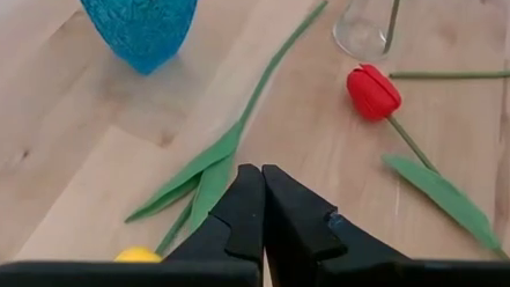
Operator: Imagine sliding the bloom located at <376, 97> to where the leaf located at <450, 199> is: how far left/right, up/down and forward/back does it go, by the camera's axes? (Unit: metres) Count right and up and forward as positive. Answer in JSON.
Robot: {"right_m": 0.047, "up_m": -0.074, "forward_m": -0.018}
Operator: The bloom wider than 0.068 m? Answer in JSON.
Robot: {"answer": false}
